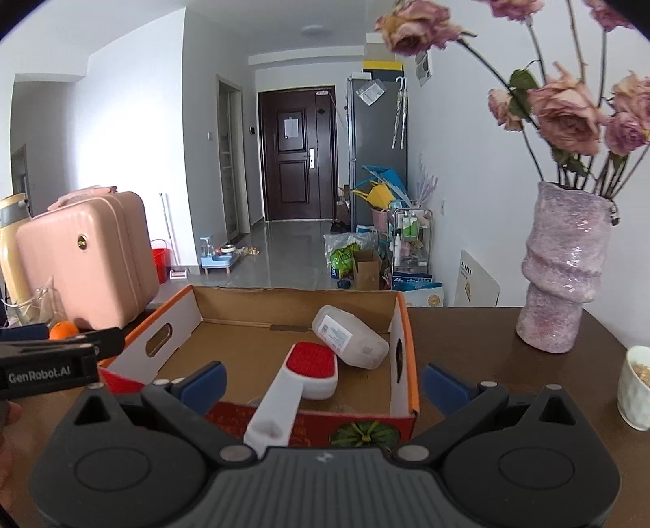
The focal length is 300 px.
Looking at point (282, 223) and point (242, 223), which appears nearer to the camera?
point (242, 223)

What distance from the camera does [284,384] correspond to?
23.4 cm

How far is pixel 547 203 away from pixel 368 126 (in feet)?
8.459

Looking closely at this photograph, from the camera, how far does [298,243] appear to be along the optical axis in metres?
3.541

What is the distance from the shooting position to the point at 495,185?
91.9 cm

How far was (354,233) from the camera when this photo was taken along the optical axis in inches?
105.72

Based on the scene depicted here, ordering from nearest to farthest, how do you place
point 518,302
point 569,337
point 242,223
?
point 569,337 < point 518,302 < point 242,223

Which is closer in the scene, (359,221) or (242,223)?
(359,221)

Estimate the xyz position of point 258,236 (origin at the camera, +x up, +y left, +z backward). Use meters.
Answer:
(0.743, 0.894, -3.866)

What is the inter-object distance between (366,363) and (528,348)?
0.257 meters

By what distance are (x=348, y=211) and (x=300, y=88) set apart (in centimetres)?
209.5

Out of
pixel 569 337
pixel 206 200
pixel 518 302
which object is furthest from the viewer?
pixel 206 200

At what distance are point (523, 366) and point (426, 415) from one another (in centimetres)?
17.3

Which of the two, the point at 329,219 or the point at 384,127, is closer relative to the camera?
the point at 384,127

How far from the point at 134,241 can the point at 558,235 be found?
0.636 m

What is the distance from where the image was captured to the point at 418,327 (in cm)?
44.4

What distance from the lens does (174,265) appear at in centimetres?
270.4

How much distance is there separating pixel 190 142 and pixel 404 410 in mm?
2858

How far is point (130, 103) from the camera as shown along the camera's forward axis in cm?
197.3

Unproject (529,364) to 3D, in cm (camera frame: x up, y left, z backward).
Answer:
(-9.8, -28.0, -34.0)

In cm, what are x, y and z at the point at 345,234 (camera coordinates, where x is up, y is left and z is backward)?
(53.5, -17.6, -273.0)

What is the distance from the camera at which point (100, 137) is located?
2.106m

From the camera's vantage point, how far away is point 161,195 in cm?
238.7
